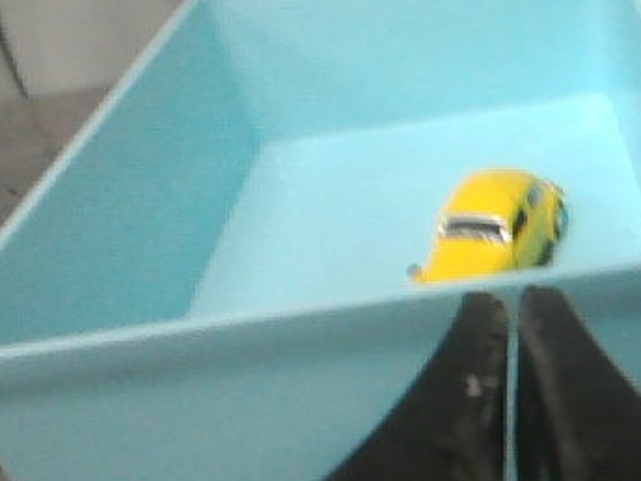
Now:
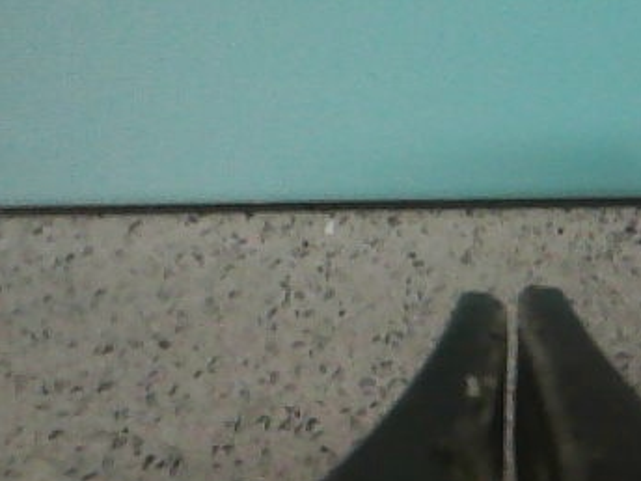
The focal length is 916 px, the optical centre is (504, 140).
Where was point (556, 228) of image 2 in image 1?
out of view
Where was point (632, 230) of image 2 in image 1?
out of view
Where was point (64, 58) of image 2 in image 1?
out of view
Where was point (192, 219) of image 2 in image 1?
out of view
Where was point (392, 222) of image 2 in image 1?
out of view
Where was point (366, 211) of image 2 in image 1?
out of view
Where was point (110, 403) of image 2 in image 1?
out of view
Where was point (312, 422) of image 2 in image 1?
out of view
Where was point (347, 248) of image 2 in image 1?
out of view
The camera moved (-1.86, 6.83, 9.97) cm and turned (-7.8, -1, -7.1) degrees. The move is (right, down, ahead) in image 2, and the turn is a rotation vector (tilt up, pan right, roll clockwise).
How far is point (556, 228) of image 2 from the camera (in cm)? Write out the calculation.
In image 1: out of view, so can't triangulate
Depth by eye ~ 21.4 cm
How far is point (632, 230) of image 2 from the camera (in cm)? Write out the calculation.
In image 1: out of view, so can't triangulate
Depth by eye ~ 21.2 cm
